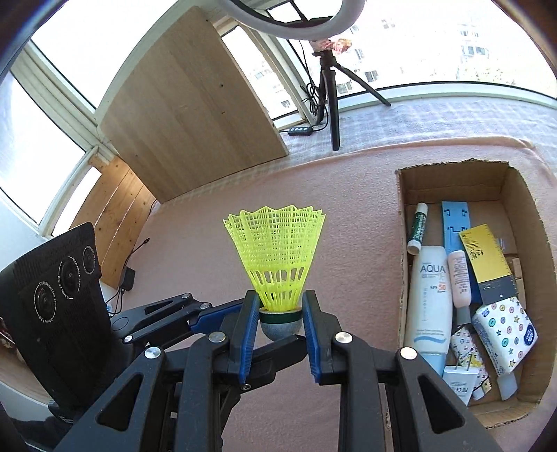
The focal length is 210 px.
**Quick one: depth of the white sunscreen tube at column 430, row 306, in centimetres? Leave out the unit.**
15.4

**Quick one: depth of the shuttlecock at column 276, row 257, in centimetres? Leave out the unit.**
11.8

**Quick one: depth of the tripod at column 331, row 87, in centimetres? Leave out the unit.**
30.7

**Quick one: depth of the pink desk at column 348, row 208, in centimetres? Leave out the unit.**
29.7

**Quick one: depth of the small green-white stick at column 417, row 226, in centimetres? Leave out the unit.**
19.9

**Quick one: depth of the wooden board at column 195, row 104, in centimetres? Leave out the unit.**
38.5

